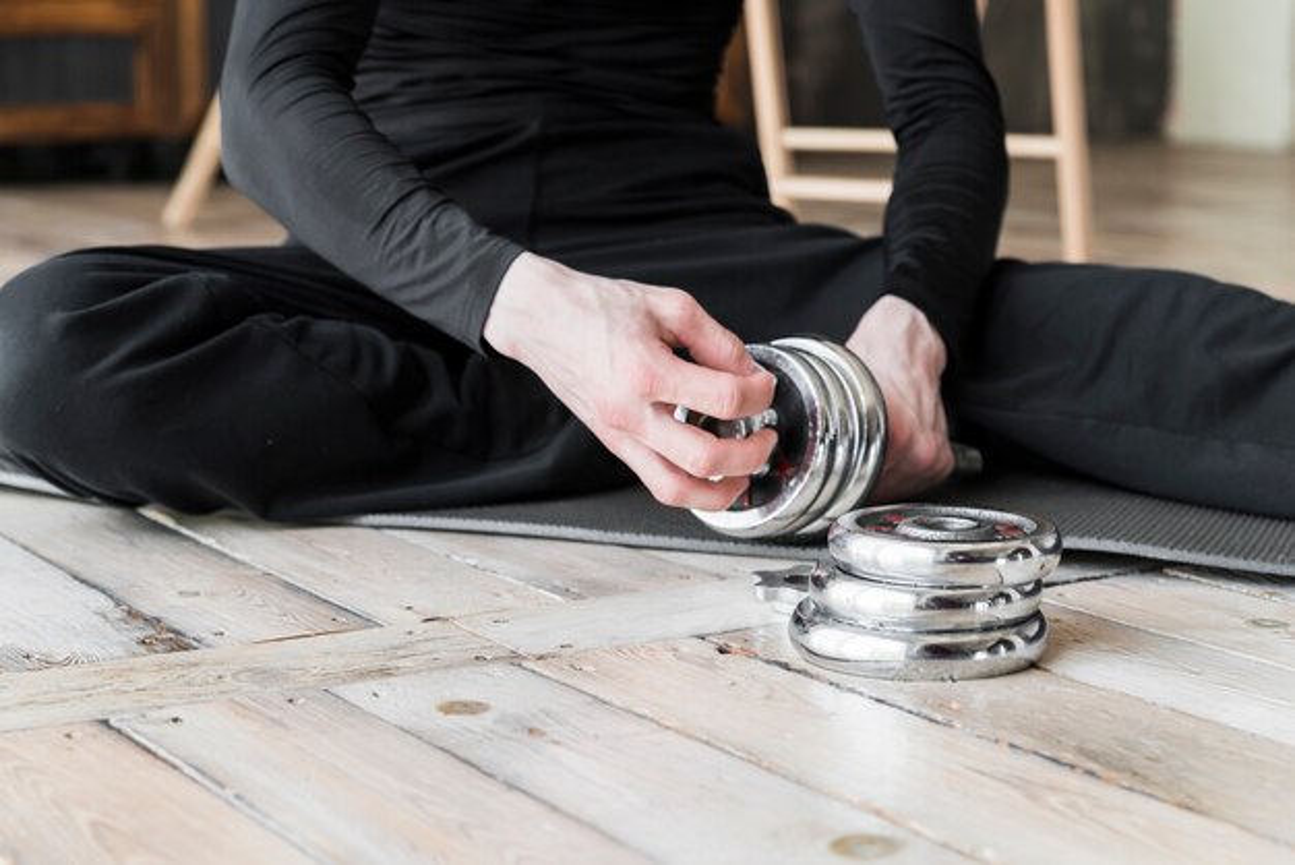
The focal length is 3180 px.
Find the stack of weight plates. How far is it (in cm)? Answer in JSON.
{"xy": [927, 592], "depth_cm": 185.1}
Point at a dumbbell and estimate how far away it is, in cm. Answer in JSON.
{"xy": [807, 441], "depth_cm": 204.8}
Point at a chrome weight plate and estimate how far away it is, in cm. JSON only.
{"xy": [915, 648], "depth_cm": 185.5}
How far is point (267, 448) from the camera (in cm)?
226.1
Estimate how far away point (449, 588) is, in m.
2.086
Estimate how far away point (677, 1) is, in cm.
246.5
